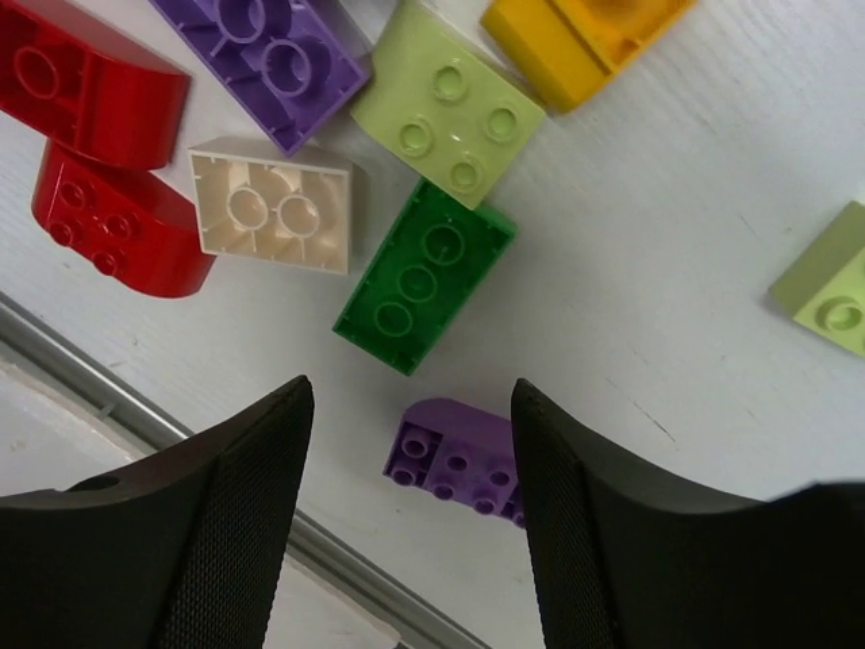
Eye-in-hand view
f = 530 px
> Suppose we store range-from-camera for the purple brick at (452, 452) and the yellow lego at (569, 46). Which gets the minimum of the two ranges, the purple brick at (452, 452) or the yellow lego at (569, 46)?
The yellow lego
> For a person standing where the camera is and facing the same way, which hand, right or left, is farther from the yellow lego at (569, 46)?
Left
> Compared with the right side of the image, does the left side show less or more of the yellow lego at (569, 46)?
Less
